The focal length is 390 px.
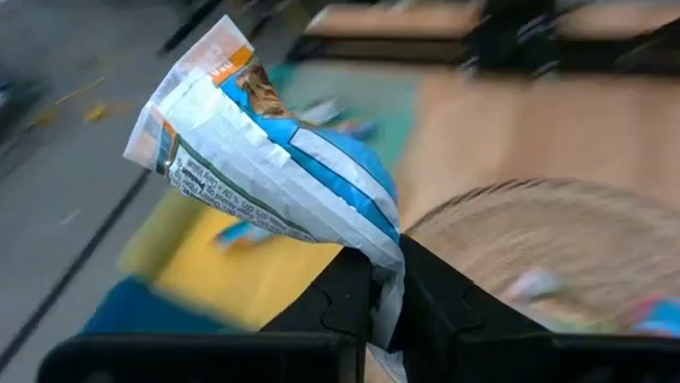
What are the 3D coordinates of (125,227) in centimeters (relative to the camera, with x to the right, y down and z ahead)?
(-101.5, 17.0, 179.5)

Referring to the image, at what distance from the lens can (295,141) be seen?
98 mm

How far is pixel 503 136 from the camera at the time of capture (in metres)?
0.52

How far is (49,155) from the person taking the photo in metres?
2.32

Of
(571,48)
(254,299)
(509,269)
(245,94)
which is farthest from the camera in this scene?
(571,48)

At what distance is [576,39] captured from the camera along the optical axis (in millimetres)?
572

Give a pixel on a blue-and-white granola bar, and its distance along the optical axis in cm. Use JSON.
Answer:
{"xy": [263, 163], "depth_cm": 9.5}

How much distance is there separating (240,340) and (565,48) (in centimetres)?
66.5

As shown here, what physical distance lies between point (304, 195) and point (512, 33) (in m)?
0.57

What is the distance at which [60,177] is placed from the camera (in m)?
2.16

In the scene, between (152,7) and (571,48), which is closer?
(571,48)

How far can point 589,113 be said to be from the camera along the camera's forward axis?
20.02 inches

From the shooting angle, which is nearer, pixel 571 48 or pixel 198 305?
pixel 198 305

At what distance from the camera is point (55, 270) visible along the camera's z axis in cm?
174.6

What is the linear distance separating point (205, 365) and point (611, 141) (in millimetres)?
565

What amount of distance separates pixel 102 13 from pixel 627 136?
417.9cm

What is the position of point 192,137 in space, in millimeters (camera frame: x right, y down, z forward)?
(-38, -14, 98)

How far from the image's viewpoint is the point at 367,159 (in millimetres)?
104
